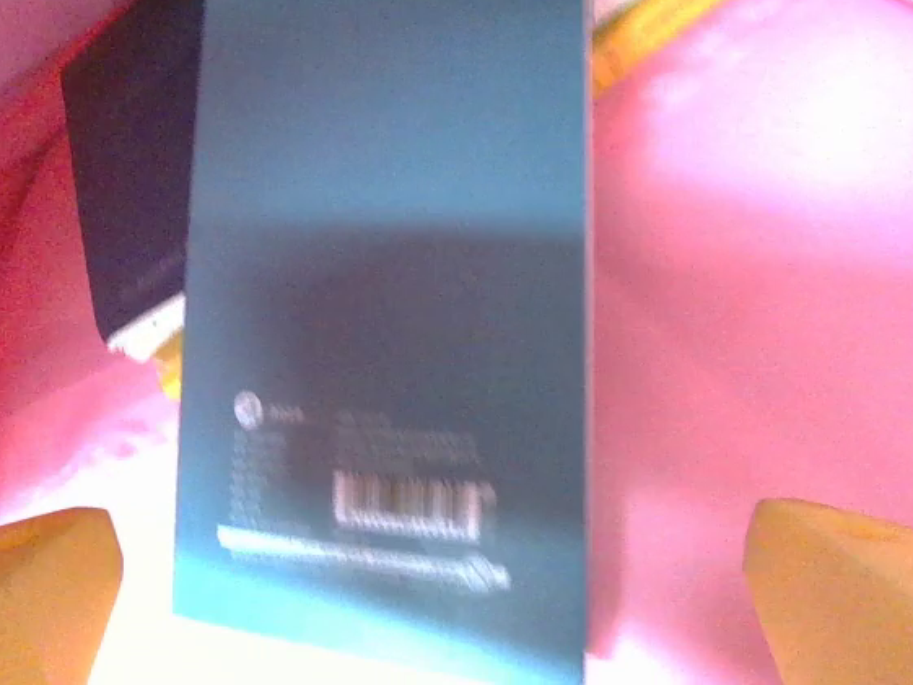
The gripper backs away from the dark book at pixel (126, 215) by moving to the right.
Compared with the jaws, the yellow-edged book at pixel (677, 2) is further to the right in the image.
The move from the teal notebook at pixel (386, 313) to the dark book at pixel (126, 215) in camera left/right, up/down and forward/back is 7.6 cm to the left, 2.7 cm up and 5.1 cm forward.
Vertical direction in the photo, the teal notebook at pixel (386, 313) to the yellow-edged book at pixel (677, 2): up.
